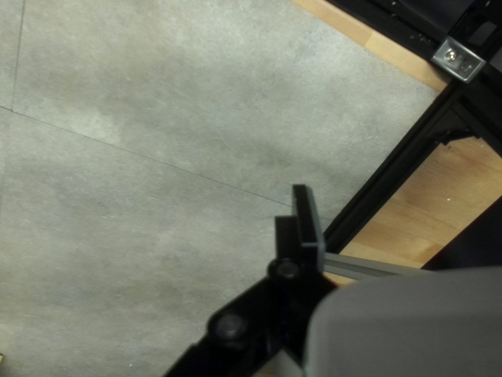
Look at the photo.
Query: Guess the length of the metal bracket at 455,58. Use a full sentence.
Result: The longest side of the metal bracket at 455,58 is approximately 3.5 cm.
